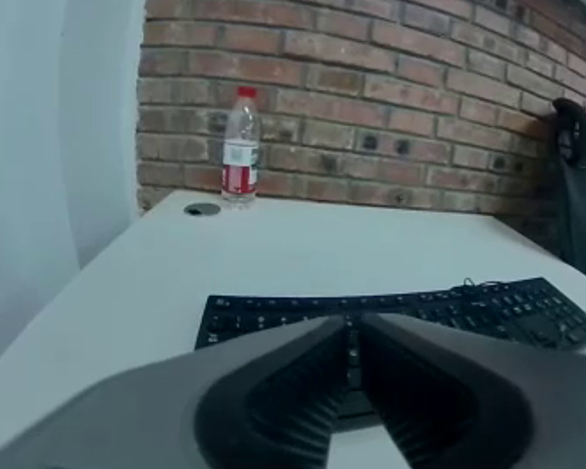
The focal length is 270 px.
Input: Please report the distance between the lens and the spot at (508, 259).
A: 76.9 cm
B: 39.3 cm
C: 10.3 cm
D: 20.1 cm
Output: B
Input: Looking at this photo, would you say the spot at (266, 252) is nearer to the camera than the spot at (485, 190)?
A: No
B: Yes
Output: B
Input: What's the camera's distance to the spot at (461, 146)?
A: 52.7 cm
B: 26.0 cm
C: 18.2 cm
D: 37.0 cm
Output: A
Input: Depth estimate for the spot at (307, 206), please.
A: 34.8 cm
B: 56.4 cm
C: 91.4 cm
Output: B
